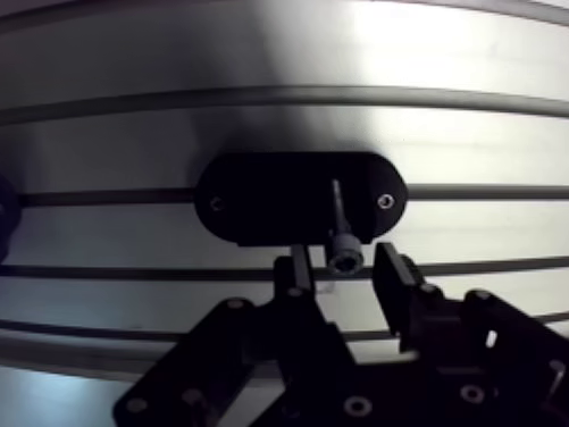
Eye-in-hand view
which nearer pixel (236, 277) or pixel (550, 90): Pixel (550, 90)
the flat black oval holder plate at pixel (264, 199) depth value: 0.207 meters
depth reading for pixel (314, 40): 0.182 meters
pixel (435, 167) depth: 0.212 meters
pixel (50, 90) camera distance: 0.188 meters
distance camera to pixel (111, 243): 0.231 meters
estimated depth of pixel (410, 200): 0.223 meters
